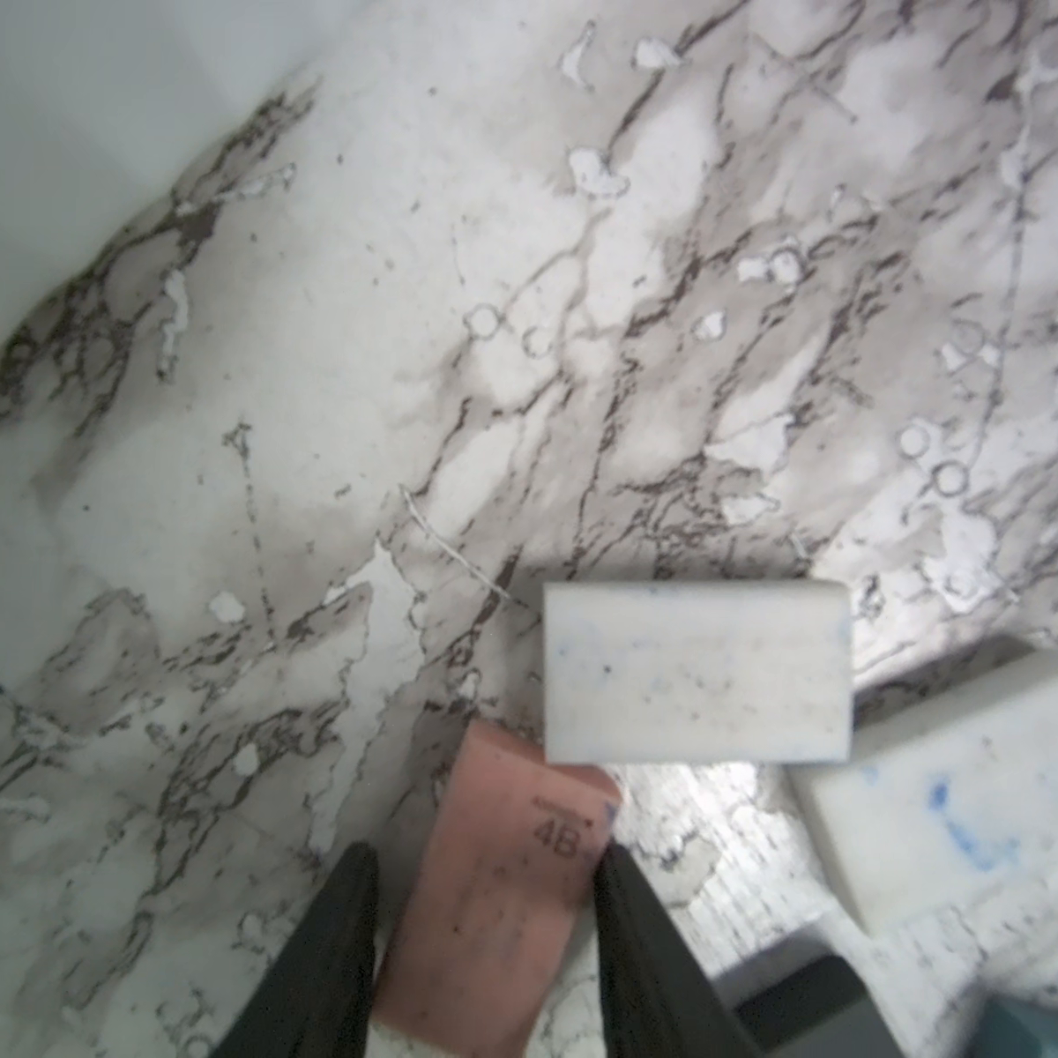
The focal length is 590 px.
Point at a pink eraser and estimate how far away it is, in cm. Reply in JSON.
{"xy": [518, 839], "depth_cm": 8.2}
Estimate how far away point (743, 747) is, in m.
0.081
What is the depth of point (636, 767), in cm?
8.8
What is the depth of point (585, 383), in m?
0.085
